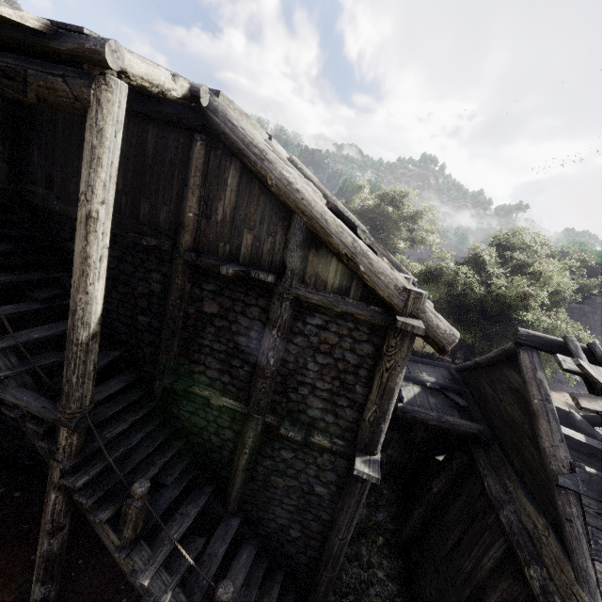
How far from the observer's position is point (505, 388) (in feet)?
25.9

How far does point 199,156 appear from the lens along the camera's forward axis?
597cm

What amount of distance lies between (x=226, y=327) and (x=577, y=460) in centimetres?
1126

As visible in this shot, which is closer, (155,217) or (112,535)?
(112,535)

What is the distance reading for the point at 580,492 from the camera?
16.5ft

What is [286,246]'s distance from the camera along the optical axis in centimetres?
591

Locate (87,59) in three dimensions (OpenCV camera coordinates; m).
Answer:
(-2.66, -3.01, 3.76)

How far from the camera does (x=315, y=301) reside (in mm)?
5918

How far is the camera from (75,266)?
14.6 feet

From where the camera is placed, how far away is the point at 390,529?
31.4 ft

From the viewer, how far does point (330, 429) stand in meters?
6.34

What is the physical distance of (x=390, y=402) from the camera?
229 inches

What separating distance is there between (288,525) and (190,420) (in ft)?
11.0

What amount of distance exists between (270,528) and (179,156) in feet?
28.4

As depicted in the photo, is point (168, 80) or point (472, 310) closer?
point (168, 80)

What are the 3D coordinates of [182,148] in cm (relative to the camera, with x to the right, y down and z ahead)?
(-240, -311, 612)

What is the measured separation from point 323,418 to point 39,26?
23.9 ft

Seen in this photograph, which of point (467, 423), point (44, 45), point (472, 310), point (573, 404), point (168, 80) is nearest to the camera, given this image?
point (44, 45)

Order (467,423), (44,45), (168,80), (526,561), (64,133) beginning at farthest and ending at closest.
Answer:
(467,423), (64,133), (526,561), (168,80), (44,45)

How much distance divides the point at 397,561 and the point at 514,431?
5410mm

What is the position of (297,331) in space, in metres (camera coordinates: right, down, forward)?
(-0.07, 0.63, 6.21)

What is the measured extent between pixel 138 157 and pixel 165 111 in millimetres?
1113
